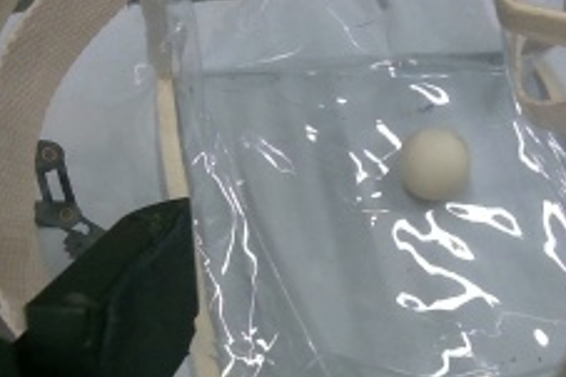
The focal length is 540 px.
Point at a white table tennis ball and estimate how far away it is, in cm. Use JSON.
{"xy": [435, 153], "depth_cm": 32.1}
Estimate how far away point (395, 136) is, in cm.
32.8
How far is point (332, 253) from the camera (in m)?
0.293
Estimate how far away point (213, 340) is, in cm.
25.8
